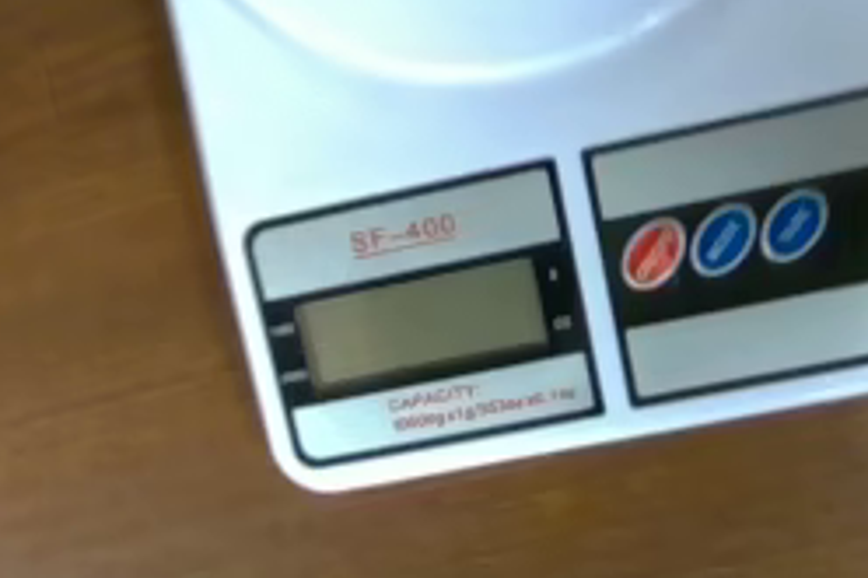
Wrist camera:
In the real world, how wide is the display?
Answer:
Approximately 0.7 inches
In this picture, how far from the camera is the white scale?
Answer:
Approximately 9.3 inches
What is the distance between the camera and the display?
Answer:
Approximately 9.6 inches
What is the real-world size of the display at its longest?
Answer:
Approximately 2.1 inches
